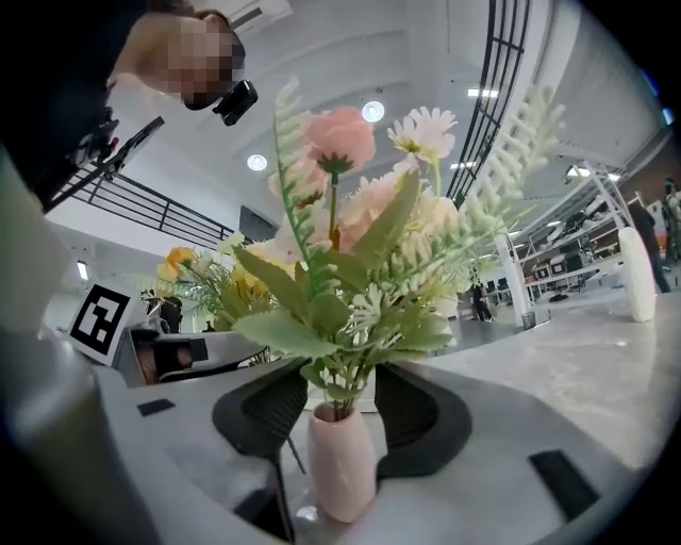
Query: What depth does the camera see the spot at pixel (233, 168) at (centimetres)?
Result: It's 338.6 cm away.
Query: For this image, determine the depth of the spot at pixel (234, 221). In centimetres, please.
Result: That's 371.1 cm.
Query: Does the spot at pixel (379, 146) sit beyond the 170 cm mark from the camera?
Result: Yes
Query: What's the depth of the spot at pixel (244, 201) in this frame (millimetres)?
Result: The depth is 3950 mm.
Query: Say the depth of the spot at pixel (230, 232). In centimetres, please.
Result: I'd say 353.0 cm.
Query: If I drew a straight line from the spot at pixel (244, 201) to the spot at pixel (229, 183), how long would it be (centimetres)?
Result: approx 65.2 cm
